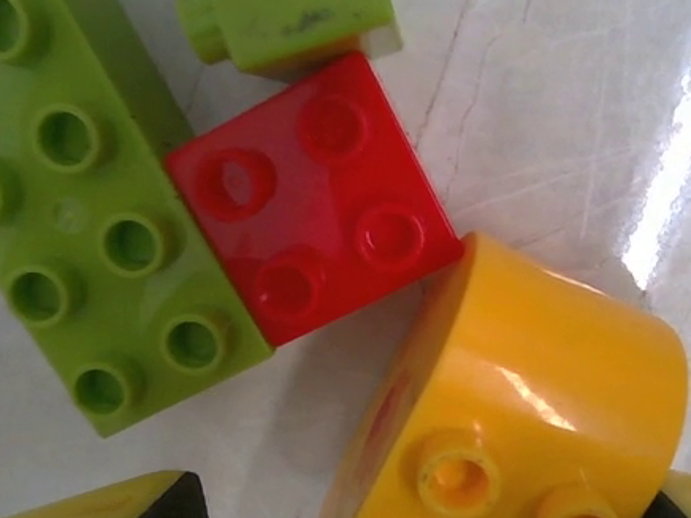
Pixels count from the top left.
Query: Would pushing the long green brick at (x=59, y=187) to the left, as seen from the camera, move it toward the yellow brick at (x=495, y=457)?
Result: no
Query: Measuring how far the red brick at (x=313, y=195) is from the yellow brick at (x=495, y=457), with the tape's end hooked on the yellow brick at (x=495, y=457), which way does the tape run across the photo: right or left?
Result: left
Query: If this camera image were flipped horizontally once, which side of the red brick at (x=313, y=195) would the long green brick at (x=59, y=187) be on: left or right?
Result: right
